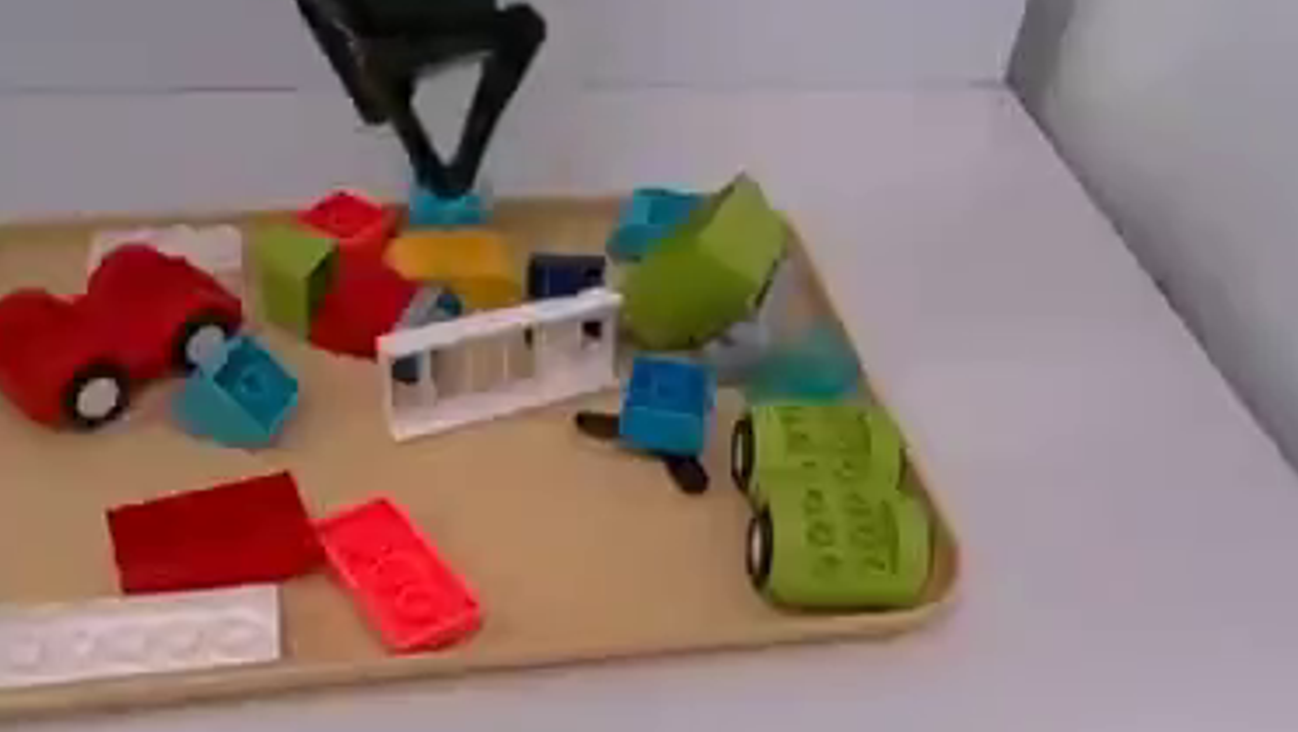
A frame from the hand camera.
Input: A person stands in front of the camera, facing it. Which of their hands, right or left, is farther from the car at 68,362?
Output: left
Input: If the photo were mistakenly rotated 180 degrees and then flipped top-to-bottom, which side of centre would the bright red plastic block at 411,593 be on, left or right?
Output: right
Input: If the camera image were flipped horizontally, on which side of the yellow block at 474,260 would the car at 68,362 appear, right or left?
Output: right
